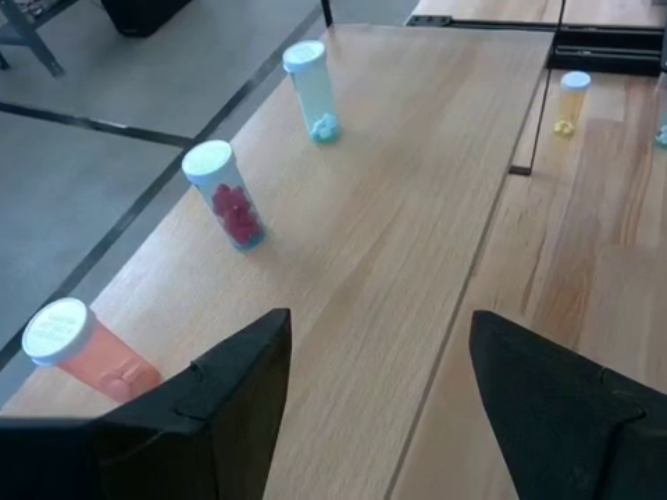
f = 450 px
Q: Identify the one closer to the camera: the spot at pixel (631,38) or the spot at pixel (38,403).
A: Weighing the spot at pixel (631,38) against the spot at pixel (38,403) for camera distance, the nearer is the spot at pixel (38,403).
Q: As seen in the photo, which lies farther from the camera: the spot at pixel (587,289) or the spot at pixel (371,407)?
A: Comparing the spot at pixel (371,407) and the spot at pixel (587,289), the more distant object is the spot at pixel (587,289).
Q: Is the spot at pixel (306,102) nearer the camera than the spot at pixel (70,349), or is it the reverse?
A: Measured from the camera, the closer of the spot at pixel (306,102) and the spot at pixel (70,349) is the spot at pixel (70,349).
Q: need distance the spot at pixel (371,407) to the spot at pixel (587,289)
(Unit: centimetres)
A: The direct distance between the spot at pixel (371,407) and the spot at pixel (587,289) works out to 25.4 centimetres.
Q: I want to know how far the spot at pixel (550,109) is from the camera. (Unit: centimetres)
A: The distance from the camera to the spot at pixel (550,109) is 50.2 centimetres.
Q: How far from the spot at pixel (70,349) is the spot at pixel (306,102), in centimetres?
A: Measured point to point, the spot at pixel (306,102) and the spot at pixel (70,349) are 20.0 centimetres apart.
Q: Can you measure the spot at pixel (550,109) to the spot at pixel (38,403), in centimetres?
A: The straight-line distance between the spot at pixel (550,109) and the spot at pixel (38,403) is 53.7 centimetres.
